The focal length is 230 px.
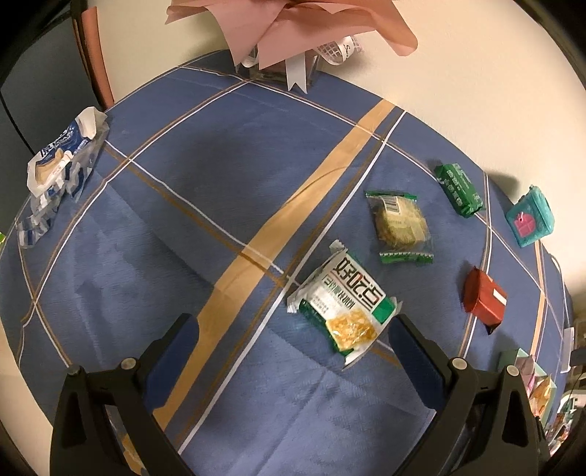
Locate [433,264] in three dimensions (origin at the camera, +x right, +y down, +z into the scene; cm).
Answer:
(14.7, 1.3, 20.1)

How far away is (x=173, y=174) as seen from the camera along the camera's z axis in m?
0.20

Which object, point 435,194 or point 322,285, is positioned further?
point 435,194

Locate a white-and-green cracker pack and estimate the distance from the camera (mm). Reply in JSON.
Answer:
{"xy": [344, 309], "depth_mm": 149}

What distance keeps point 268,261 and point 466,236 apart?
9.68 inches

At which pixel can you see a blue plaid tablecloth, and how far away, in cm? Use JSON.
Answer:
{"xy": [154, 227], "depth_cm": 17.8}

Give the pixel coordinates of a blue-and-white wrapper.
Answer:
[62, 154]

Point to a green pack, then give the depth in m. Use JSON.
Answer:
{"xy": [459, 191], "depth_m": 0.219}

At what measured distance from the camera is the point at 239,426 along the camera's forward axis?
0.13m

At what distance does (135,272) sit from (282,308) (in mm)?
132

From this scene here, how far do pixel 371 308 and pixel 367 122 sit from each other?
268mm

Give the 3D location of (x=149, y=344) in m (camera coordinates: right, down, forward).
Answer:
(-0.113, 0.073, 0.142)

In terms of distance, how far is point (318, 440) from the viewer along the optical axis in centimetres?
13.0

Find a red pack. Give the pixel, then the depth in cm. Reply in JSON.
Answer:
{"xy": [483, 296], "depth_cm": 17.0}

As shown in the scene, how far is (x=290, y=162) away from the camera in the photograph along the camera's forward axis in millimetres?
225

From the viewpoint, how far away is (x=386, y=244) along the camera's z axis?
0.651 feet

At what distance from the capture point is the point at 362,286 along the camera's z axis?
156 mm

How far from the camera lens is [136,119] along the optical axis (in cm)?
23.6

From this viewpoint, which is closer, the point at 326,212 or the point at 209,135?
the point at 326,212

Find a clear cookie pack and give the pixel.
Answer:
[401,222]

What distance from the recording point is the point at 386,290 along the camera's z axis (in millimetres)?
184

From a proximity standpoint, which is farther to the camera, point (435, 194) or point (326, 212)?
point (435, 194)

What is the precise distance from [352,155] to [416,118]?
0.730ft
